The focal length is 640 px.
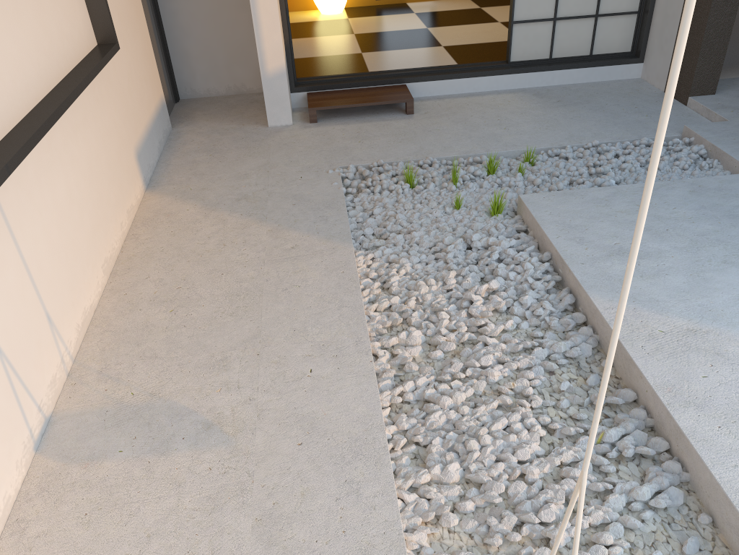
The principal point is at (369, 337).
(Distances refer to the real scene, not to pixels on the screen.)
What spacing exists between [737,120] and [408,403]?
9.76 feet

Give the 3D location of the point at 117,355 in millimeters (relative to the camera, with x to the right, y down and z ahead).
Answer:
(-921, 66, 2334)

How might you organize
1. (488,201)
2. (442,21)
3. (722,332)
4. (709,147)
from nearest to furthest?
(722,332) → (488,201) → (709,147) → (442,21)

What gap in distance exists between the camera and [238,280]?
2.71 metres

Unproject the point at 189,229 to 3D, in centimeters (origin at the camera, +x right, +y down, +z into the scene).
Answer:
(-88, -53, 311)

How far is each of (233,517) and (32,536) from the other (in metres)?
0.54

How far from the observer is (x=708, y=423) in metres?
1.83

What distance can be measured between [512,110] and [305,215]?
1.90m

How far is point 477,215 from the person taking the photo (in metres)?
3.12

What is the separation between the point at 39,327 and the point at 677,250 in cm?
241

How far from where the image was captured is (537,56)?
4.61 m

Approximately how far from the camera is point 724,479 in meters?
1.67

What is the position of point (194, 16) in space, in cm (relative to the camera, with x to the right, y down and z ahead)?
(-124, -228, 453)

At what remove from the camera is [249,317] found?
8.15ft

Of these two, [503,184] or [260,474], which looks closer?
[260,474]

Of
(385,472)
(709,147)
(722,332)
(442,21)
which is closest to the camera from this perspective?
(385,472)

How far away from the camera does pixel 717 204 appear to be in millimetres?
2902

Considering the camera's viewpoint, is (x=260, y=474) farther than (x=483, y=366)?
No

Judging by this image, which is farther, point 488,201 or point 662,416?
point 488,201

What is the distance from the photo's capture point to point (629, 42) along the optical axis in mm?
4617

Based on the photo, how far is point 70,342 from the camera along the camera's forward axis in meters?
2.31

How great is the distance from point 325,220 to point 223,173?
0.89 metres

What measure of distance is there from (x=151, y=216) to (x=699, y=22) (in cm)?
346
